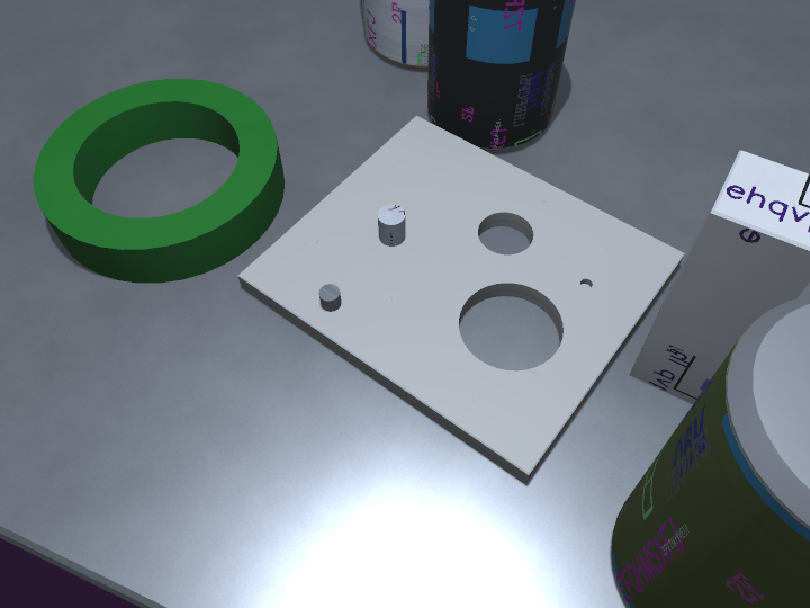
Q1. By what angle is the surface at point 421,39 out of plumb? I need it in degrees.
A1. 0 degrees.

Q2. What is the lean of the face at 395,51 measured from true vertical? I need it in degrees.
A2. 0 degrees.

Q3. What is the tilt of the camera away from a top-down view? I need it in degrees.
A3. 34 degrees.

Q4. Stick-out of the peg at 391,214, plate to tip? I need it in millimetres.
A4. 15 mm.

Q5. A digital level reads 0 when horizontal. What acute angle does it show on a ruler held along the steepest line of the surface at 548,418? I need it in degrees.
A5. 0 degrees.

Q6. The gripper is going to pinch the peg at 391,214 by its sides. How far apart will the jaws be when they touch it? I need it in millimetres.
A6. 12 mm.

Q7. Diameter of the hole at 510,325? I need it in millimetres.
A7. 43 mm.

